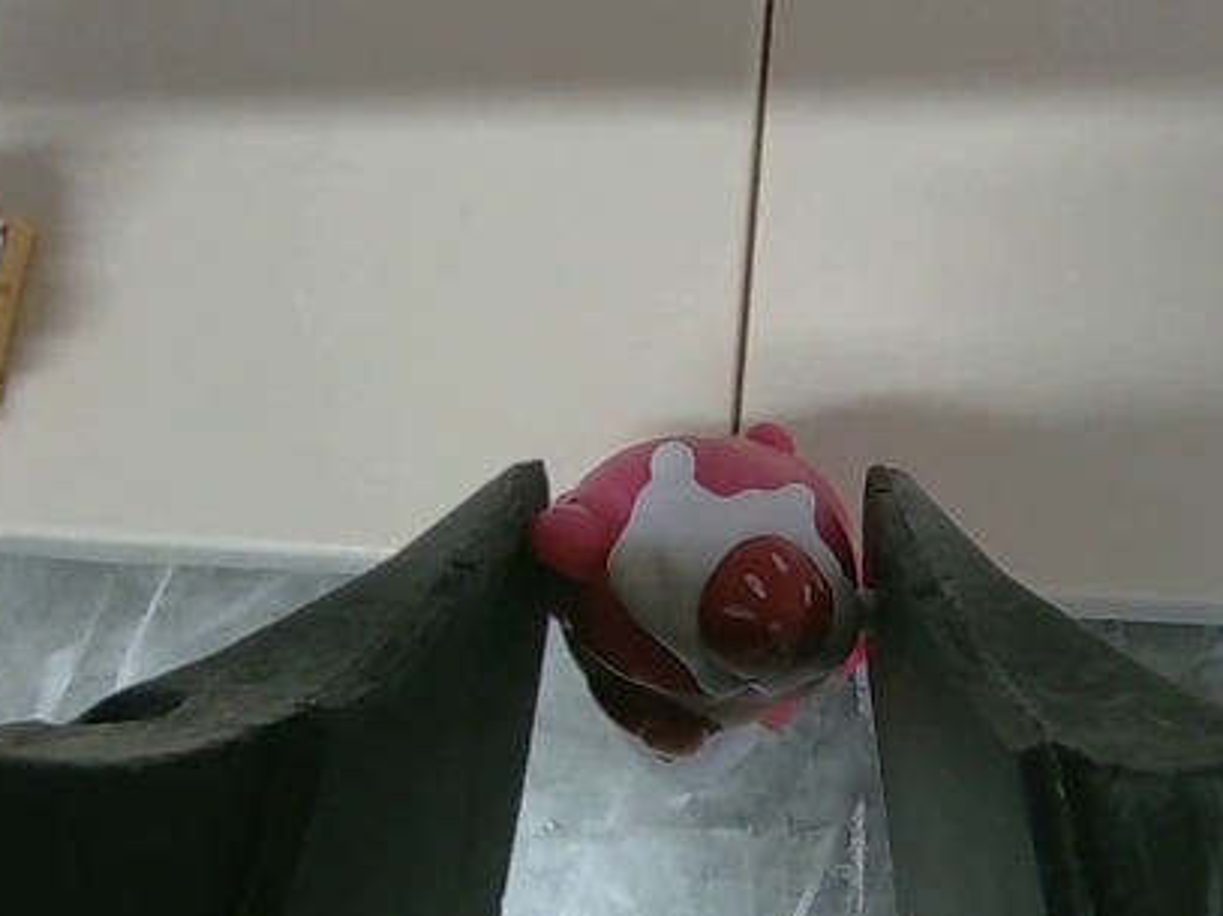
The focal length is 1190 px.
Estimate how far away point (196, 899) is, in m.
0.057
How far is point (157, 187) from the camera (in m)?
0.212
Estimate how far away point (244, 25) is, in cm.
22.1
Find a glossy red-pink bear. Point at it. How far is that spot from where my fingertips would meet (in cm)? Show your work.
Where the fingertips would meet: at (703, 500), depth ≈ 14.9 cm
Glossy red-pink bear: at (707, 554), depth ≈ 12.5 cm
Forward = object depth − fingertip depth = 12.5 − 14.9 = -2.4 cm
Right of the fingertips ≈ 0.1 cm
Down from the fingertips ≈ 0.3 cm
Total distance = √(forward² + right² + down²) = √((-2.4)² + 0.1² + 0.3²) = 2.4 cm
